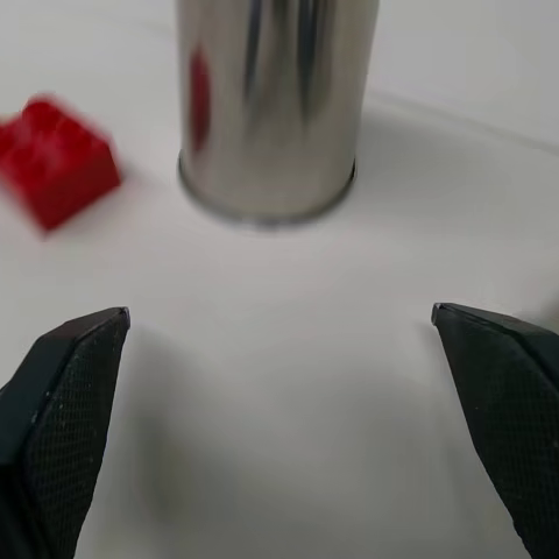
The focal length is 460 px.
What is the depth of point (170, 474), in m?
0.101
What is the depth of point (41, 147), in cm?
14.6
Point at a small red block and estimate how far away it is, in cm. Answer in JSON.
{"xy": [46, 160], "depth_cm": 14.4}
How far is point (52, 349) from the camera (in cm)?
7.3
